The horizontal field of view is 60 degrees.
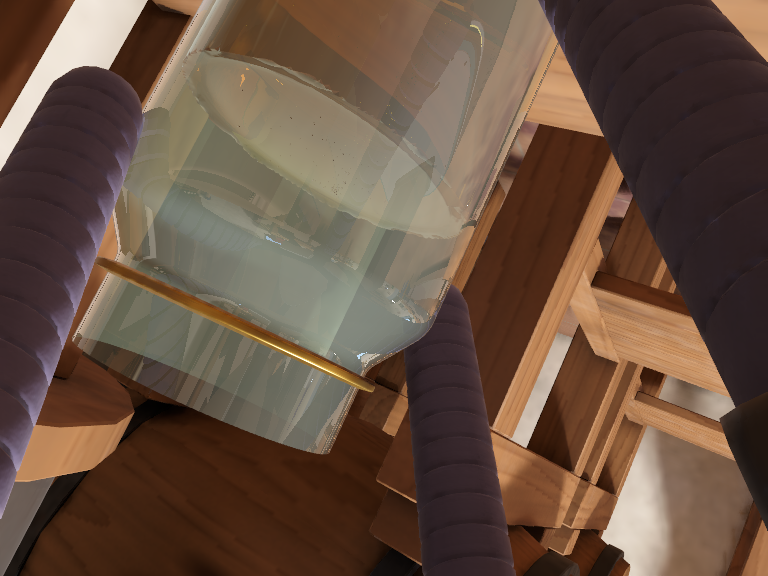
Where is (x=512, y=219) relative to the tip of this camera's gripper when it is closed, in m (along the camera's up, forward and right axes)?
(0.032, 0.495, 0.126)

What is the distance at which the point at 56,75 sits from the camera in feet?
2.573

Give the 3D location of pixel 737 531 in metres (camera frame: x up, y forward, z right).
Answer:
(-0.815, 2.229, 1.183)

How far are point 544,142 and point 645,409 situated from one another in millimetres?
876

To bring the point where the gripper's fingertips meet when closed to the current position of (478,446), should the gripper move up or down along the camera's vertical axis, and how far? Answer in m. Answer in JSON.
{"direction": "down", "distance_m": 0.064}

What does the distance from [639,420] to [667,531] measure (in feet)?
3.336

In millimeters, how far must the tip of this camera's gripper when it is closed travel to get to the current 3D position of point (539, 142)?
544

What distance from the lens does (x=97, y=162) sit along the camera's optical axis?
0.105 m

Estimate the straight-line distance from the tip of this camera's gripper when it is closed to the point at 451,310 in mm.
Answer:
47

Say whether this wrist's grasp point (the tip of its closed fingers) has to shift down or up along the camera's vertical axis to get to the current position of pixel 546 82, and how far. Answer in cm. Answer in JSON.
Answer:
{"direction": "up", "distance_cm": 6.3}

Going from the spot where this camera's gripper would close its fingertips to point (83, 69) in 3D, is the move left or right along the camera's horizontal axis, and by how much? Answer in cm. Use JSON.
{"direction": "left", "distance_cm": 4.9}

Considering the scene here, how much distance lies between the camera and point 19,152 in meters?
0.100

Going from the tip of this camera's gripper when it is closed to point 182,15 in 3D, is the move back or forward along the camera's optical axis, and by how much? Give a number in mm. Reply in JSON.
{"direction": "forward", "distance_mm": 284}

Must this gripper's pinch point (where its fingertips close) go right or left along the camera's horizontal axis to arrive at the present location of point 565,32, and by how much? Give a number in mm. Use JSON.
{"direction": "right", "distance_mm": 27}

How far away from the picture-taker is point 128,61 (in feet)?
1.403

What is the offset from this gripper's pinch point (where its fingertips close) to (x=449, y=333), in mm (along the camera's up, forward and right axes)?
(-43, 14, 19)

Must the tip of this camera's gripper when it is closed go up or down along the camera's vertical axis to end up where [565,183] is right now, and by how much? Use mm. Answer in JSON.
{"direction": "up", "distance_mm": 65}

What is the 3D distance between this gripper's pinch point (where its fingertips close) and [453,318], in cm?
4.8

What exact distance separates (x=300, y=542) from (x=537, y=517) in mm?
346

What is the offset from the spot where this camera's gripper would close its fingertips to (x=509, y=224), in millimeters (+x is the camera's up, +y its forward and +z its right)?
(28, 494, 123)
